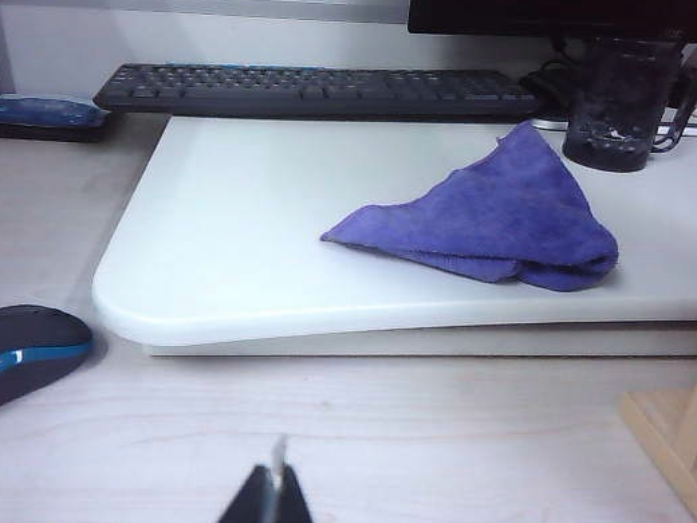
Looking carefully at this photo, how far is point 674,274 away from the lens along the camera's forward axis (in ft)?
1.290

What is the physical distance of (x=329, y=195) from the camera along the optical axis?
460mm

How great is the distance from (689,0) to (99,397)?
670 millimetres

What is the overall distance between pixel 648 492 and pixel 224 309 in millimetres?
237

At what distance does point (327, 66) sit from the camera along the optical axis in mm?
742

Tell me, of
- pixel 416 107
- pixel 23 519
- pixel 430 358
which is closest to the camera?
pixel 23 519

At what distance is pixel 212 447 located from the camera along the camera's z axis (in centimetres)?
31.7

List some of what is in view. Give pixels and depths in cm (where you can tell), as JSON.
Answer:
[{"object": "keyboard", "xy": [310, 90], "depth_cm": 62.6}, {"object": "purple cloth", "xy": [485, 221], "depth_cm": 37.0}, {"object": "white raised board", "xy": [231, 282], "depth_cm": 34.9}, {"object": "dark glass", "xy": [619, 106]}]

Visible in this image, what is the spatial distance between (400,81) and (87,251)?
1.244 feet

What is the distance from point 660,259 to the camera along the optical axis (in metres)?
0.408

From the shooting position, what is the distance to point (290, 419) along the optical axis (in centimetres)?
33.7

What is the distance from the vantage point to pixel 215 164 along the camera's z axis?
49.8 cm

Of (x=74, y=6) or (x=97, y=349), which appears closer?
(x=97, y=349)

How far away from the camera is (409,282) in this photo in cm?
36.1

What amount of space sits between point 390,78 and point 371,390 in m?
0.428

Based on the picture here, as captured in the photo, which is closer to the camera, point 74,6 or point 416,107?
point 416,107

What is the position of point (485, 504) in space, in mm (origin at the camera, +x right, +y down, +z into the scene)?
(66, 118, 301)

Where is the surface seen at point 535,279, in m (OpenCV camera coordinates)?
(0.110, 0.011, 0.362)
